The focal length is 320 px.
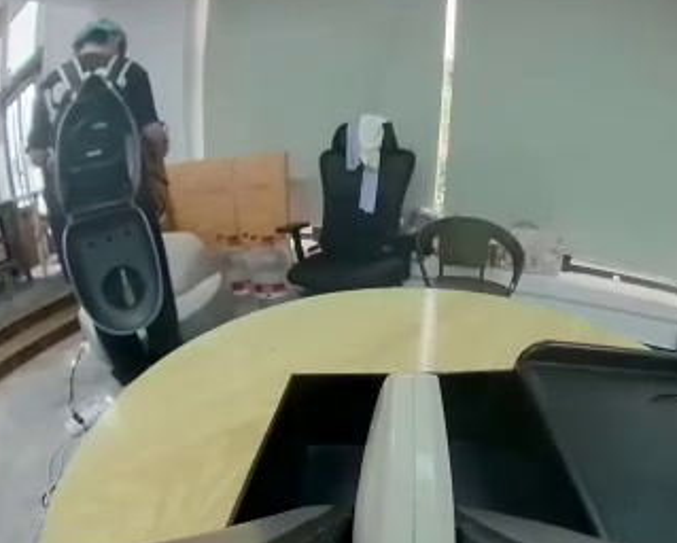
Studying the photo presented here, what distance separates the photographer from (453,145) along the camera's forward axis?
2.104 meters

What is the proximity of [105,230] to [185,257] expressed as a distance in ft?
3.512

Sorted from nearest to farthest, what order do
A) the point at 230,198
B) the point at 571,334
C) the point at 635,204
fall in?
the point at 571,334 → the point at 635,204 → the point at 230,198

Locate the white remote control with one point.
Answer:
(400,520)

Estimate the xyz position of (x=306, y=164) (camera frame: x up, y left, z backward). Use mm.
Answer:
(828, 252, -2546)

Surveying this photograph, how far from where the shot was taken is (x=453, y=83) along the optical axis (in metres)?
1.989

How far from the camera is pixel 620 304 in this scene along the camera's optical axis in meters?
1.633

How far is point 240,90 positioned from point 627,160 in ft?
9.298

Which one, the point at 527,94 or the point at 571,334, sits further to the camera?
the point at 527,94

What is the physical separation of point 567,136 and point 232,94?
2490 millimetres

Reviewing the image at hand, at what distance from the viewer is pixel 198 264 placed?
224.8cm

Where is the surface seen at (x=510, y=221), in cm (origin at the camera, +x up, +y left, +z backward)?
(38.9, -116.9, -207.7)

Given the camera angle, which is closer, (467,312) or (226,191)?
(467,312)

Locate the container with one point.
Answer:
[313,418]

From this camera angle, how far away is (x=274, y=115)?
2.526 metres

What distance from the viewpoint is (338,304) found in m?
0.482

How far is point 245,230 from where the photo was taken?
2.544 m

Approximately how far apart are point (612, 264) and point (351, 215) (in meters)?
1.850

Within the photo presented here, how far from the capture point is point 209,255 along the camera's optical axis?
2.322 m
